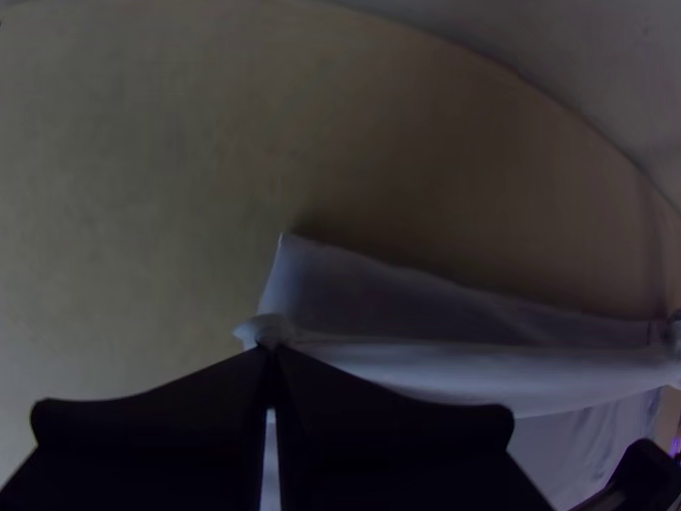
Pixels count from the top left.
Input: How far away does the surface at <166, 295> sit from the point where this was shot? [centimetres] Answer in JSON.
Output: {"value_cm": 16.1}
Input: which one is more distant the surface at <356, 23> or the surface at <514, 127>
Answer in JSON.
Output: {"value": "surface at <514, 127>"}
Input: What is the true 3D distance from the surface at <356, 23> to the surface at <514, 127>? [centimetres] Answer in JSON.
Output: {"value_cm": 16.7}
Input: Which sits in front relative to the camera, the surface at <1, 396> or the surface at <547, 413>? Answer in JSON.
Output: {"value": "surface at <1, 396>"}
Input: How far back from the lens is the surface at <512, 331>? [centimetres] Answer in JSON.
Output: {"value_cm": 22.4}
